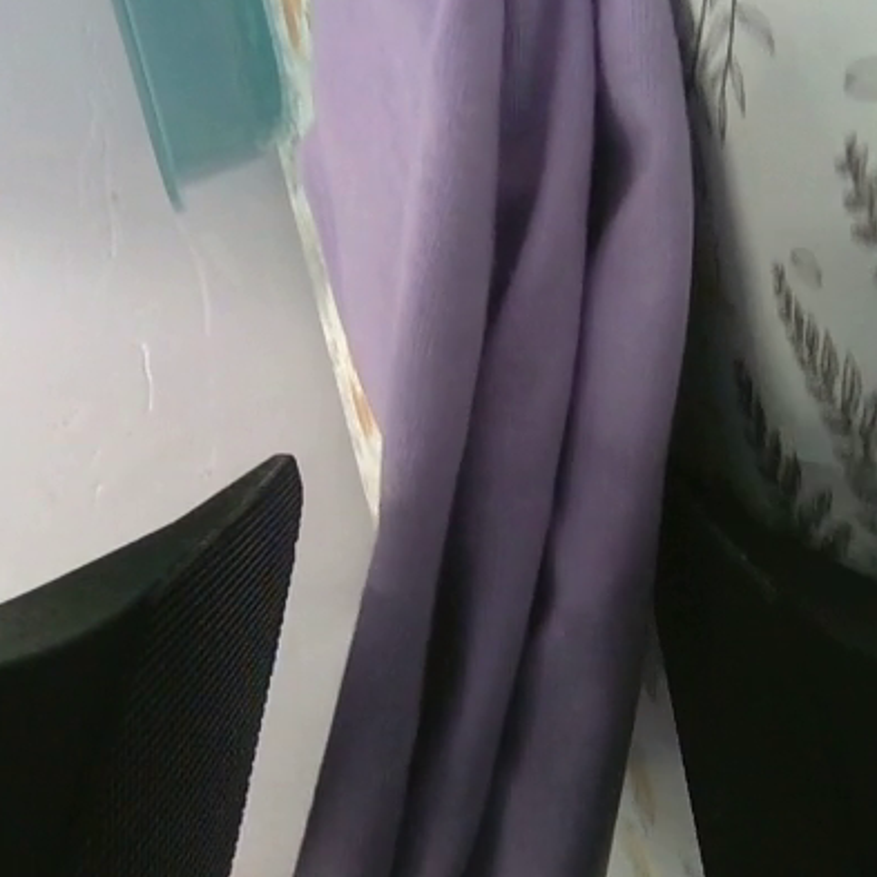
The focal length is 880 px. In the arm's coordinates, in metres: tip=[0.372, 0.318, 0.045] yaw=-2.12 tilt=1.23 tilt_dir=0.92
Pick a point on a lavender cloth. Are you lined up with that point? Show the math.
Lavender cloth: pixel (498, 175)
Where the gripper would land if it went straight down: (632, 431)
Gap right in the picture ~ -0.007 m
Gap up in the picture ~ 0.054 m
Picture right, in the arm's axes = (cos(yaw), sin(yaw)) = (cos(-2.12), sin(-2.12)) = (-0.522, -0.853)
Picture up, in the arm's axes = (-sin(yaw), cos(yaw)) = (0.853, -0.522)
Move = gap right * picture right + gap up * picture up = -0.007 * (-0.522, -0.853) + 0.054 * (0.853, -0.522) = (0.050, -0.022) m
Target = tip + move = (0.372, 0.318) + (0.050, -0.022) = (0.422, 0.296) m
Distance to move = sqrt(0.050**2 + (-0.022)**2) = 0.055 m
Lined up (within 0.02 m)? 0.055 >= 0.02, so no
